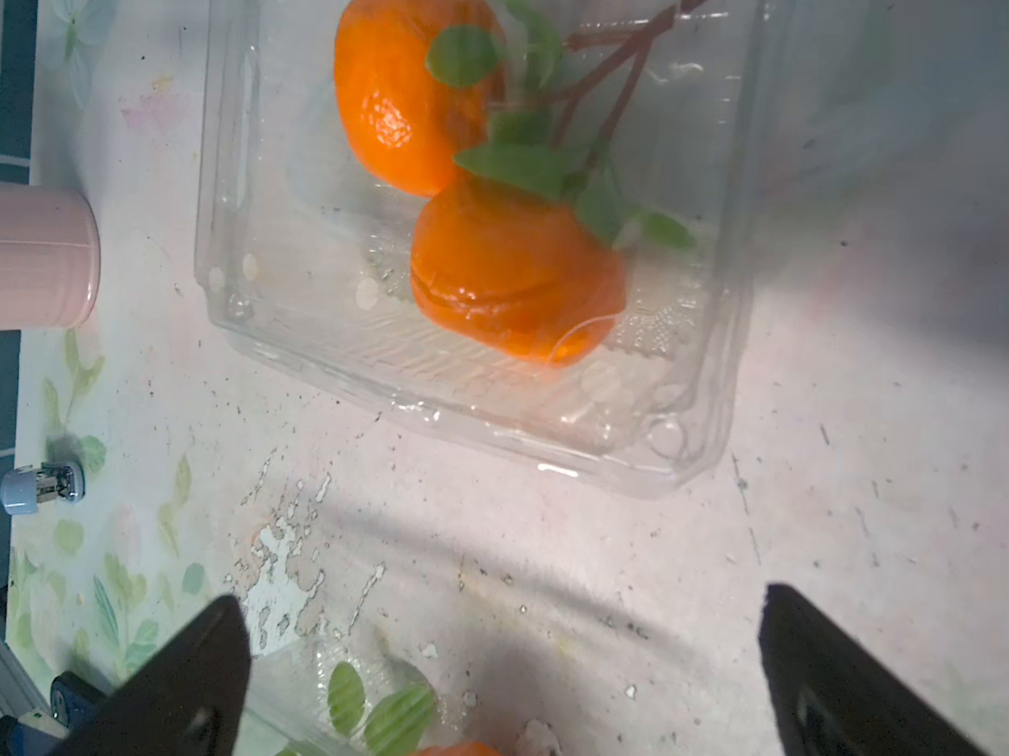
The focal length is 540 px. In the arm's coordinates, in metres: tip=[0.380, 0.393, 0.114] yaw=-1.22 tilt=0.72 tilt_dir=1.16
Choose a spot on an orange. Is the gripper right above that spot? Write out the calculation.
Orange: pixel (410, 118)
Spot straight below the gripper: (652, 472)
Error right in the image ≈ -0.050 m
Error up in the image ≈ 0.098 m
Image right, in the arm's axes = (cos(yaw), sin(yaw)) = (cos(-1.22), sin(-1.22)) = (0.344, -0.939)
Image up, in the arm's axes = (-sin(yaw), cos(yaw)) = (0.939, 0.344)
Move = error right * image right + error up * image up = -0.050 * (0.344, -0.939) + 0.098 * (0.939, 0.344) = (0.075, 0.081) m
Goal = tip + move = (0.380, 0.393) + (0.075, 0.081) = (0.455, 0.474) m
Length of the move = sqrt(0.075^2 + 0.081^2) = 0.110 m
Lined up (within 0.02 m)? 0.110 >= 0.02, so no
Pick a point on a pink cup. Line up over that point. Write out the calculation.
Pink cup: pixel (17, 276)
Spot straight below the gripper: (652, 472)
Error right in the image ≈ -0.376 m
Error up in the image ≈ 0.065 m
Image right, in the arm's axes = (cos(yaw), sin(yaw)) = (cos(-1.22), sin(-1.22)) = (0.344, -0.939)
Image up, in the arm's axes = (-sin(yaw), cos(yaw)) = (0.939, 0.344)
Move = error right * image right + error up * image up = -0.376 * (0.344, -0.939) + 0.065 * (0.939, 0.344) = (-0.068, 0.375) m
Goal = tip + move = (0.380, 0.393) + (-0.068, 0.375) = (0.312, 0.768) m
Length of the move = sqrt((-0.068)^2 + 0.375^2) = 0.381 m
Lined up before moving (within 0.02 m)? 0.381 >= 0.02, so no
